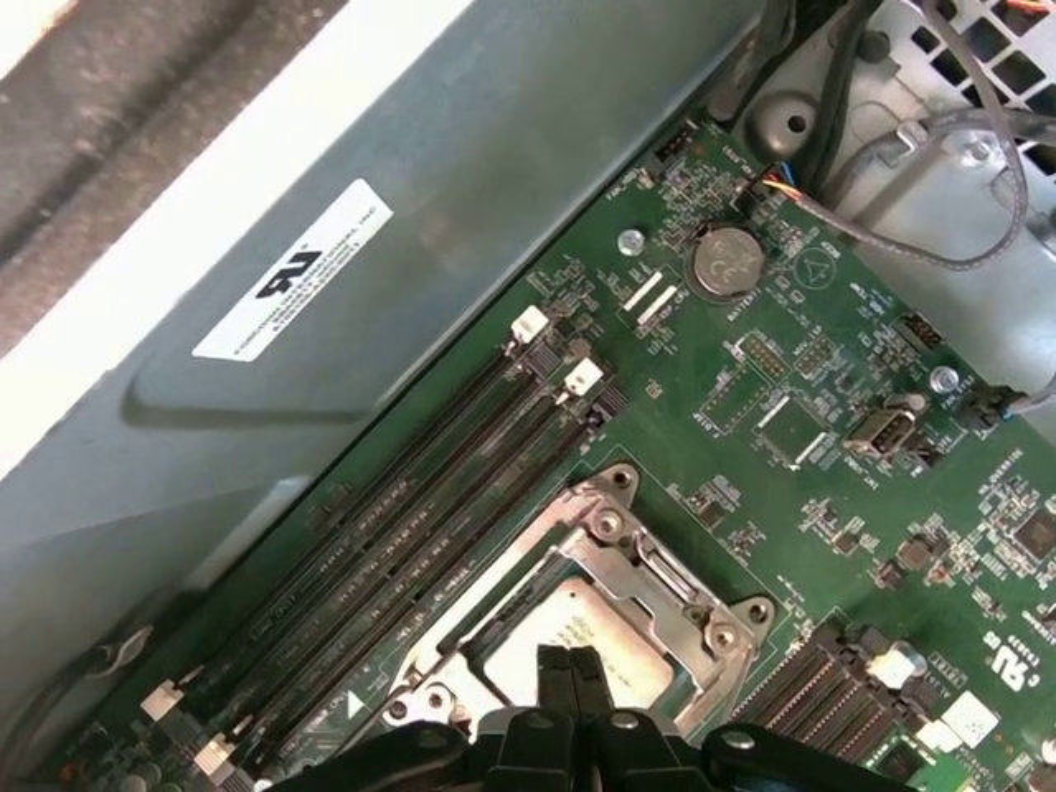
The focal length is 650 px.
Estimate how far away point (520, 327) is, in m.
0.175
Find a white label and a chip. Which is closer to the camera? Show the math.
White label: at (357, 215), depth ≈ 8.5 cm
Chip: at (1035, 535), depth ≈ 19.0 cm
Comparison: 8.5 < 19.0
Closer: white label
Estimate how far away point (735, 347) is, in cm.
19.2
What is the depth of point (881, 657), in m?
0.175
